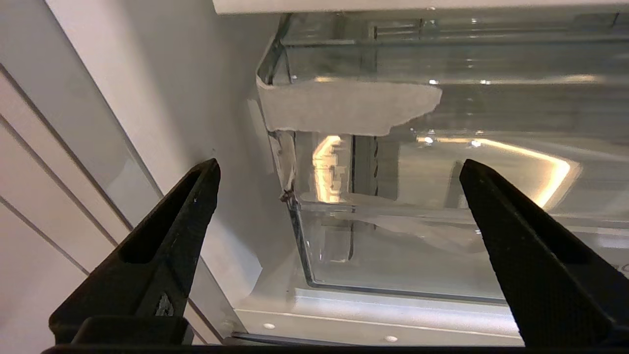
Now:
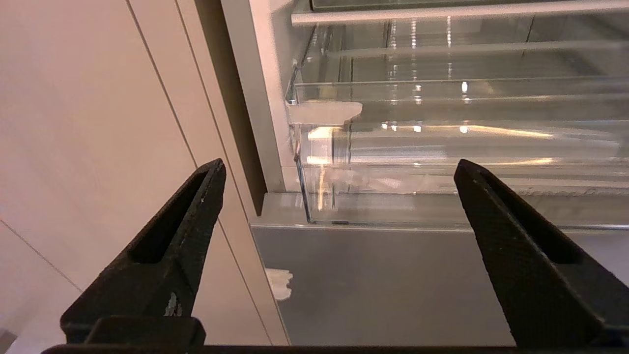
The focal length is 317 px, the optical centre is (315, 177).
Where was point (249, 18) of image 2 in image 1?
out of view
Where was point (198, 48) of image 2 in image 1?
out of view
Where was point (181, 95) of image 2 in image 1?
out of view
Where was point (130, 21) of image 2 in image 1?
out of view
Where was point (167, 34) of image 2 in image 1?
out of view
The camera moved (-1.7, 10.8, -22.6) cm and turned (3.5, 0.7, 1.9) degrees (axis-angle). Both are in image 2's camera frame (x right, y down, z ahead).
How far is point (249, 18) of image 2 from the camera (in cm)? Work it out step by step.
In image 1: out of view, so can't triangulate
Depth by eye ≈ 31.6 cm
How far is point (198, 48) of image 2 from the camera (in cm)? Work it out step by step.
In image 1: out of view, so can't triangulate
Depth by eye ≈ 35.5 cm
